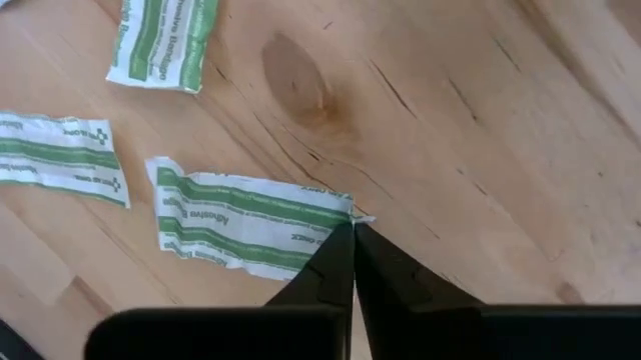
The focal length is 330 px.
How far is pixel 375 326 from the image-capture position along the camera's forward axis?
0.079 metres

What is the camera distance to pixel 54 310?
0.369 feet

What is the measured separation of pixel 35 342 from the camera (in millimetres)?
122

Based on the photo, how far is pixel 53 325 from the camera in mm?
115

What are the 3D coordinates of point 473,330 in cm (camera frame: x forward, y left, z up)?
(3.7, -1.7, -1.7)

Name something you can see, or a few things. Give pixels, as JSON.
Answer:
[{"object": "green-and-white strip packet", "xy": [245, 222]}]

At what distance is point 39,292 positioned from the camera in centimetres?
11.0

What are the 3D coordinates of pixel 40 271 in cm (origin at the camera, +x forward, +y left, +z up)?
(10.8, 9.6, -3.0)

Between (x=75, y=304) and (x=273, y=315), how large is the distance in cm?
11.5

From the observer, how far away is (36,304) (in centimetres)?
11.2

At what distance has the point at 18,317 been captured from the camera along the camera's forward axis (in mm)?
117

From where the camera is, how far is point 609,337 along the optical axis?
36 millimetres
